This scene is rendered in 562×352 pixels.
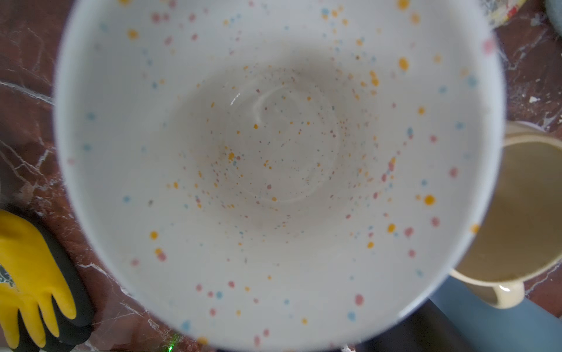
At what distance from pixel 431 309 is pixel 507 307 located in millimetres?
47

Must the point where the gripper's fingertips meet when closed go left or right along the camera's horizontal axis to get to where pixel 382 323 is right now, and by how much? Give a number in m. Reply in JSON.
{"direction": "right", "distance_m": 0.025}

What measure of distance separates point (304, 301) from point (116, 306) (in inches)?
12.38

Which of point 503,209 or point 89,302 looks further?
point 89,302

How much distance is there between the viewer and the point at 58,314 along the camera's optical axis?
0.227 metres

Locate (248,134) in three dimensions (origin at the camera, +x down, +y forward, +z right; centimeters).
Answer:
(-2.4, 12.5, -1.9)

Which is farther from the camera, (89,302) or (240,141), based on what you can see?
(89,302)

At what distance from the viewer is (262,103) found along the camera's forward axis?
0.121 meters

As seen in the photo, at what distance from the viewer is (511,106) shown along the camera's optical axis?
0.180m

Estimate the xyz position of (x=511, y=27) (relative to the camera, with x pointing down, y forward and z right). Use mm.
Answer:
(-117, 167, 197)

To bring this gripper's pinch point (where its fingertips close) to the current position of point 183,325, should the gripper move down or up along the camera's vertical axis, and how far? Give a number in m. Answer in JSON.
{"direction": "up", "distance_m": 0.016}

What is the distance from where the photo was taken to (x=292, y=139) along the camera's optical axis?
0.126 metres

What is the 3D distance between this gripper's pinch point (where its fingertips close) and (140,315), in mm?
266

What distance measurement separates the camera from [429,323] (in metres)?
0.137

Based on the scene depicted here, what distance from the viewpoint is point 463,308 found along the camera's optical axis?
174 millimetres

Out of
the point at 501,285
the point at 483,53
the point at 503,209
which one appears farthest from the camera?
the point at 503,209

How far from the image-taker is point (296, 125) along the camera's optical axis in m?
0.124

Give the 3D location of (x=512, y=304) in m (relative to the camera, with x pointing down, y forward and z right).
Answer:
(0.084, 0.137, 0.163)

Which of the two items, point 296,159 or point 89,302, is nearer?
point 296,159

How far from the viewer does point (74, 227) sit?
0.750 feet

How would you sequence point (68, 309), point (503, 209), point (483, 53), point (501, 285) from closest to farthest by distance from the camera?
point (483, 53), point (501, 285), point (503, 209), point (68, 309)

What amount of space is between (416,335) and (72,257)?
35.9 centimetres

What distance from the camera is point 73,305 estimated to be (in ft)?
0.752

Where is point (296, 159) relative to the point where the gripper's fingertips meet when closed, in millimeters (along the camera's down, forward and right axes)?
(-60, 33, 11)

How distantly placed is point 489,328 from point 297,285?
0.193m
